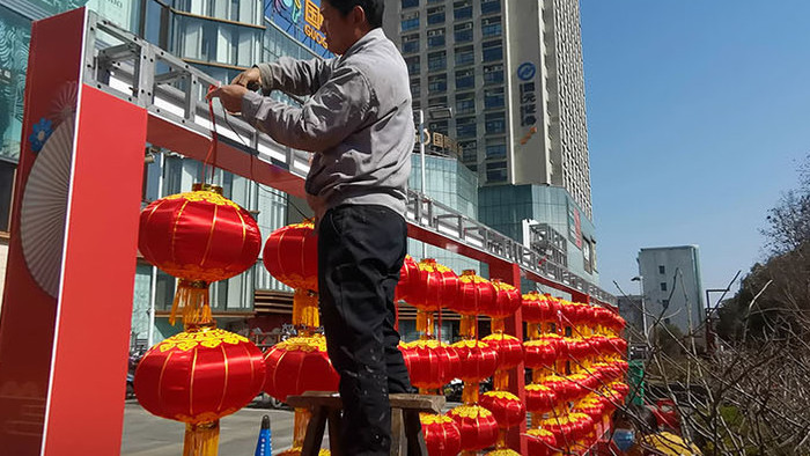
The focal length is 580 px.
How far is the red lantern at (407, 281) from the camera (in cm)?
487.5
